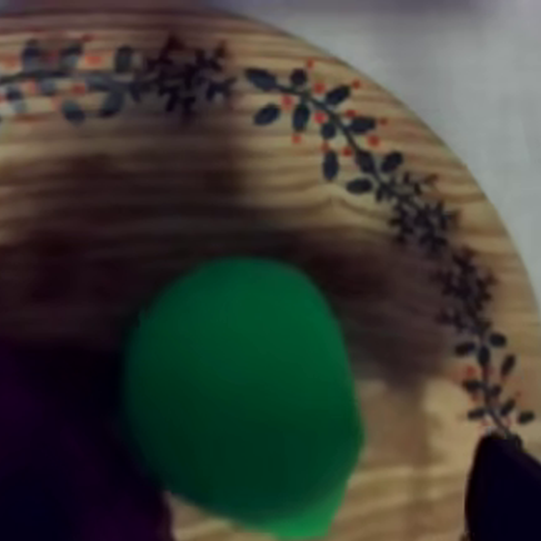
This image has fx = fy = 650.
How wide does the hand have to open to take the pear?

6.0 centimeters

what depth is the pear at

13.9 centimeters

